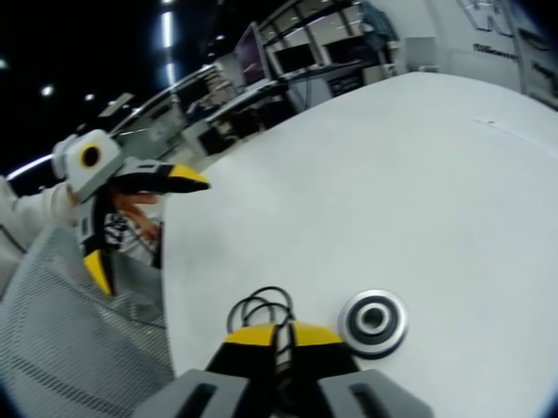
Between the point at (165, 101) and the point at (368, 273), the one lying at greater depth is the point at (165, 101).
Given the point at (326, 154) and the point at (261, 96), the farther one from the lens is the point at (261, 96).
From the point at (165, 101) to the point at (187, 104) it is 246.7 centimeters.
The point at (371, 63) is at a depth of 168.1 centimeters.
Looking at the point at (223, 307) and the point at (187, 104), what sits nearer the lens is the point at (223, 307).
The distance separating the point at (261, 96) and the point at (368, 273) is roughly 69.1 centimeters.
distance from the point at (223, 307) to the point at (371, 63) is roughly 250.5 centimeters
